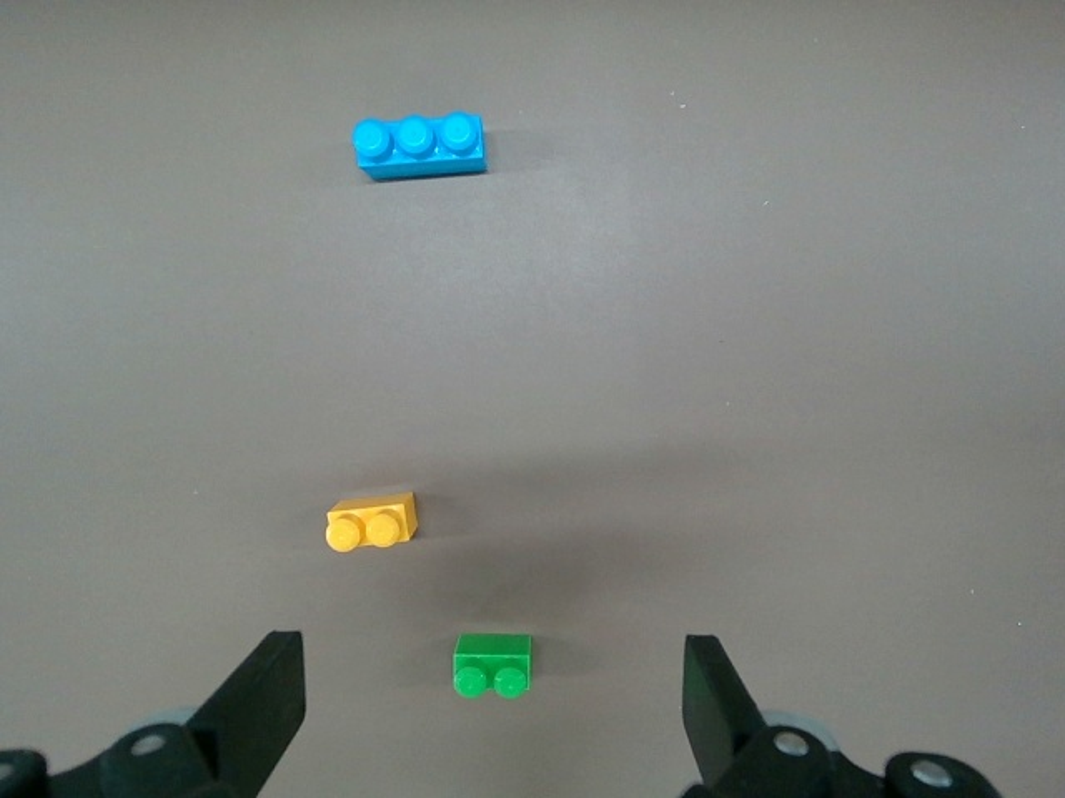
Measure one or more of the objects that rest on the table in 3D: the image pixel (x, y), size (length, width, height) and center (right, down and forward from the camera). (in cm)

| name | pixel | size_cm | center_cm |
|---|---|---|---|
| blue toy brick | [411, 147] | [9.1, 3.6, 5.0] | [-8.2, -18.9, 49.2] |
| yellow toy brick | [388, 521] | [6.3, 3.2, 5.6] | [-12.7, 9.6, 52.0] |
| green toy brick | [481, 662] | [6.2, 2.9, 5.4] | [-3.3, 22.0, 53.5] |

